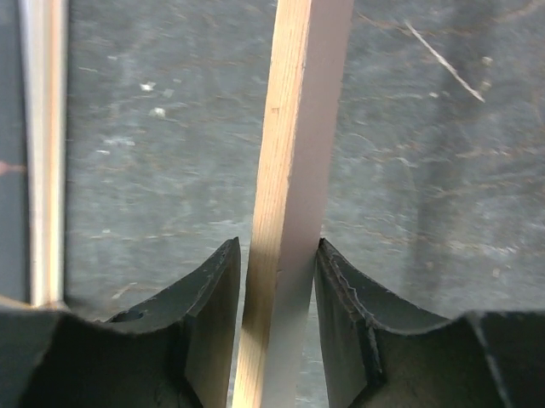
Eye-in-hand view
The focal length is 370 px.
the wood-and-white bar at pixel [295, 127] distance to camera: 0.119 metres
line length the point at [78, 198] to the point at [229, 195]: 0.168 metres
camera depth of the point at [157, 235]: 0.330 metres
